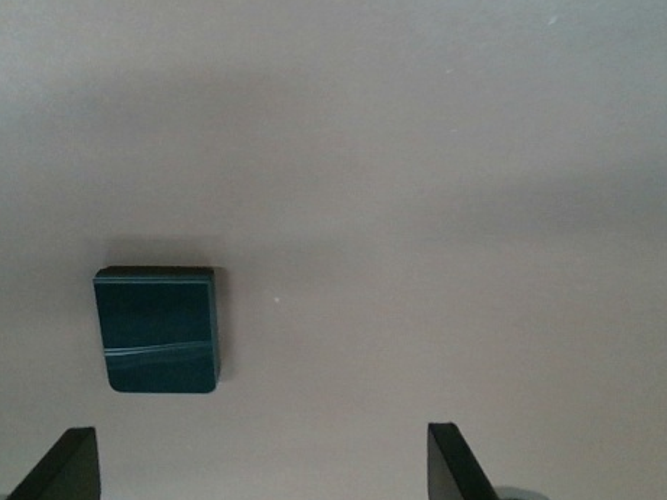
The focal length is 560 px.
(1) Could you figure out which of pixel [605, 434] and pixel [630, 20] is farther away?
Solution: pixel [605, 434]
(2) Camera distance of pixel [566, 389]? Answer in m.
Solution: roughly 0.382 meters
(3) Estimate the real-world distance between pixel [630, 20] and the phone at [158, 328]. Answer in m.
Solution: roughly 0.313 meters
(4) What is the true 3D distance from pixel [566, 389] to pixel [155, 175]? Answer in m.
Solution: roughly 0.298 meters
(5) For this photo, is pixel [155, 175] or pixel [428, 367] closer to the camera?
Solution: pixel [155, 175]
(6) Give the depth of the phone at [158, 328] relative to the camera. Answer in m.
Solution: roughly 0.336 meters
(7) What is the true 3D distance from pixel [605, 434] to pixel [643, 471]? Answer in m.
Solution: roughly 0.045 meters
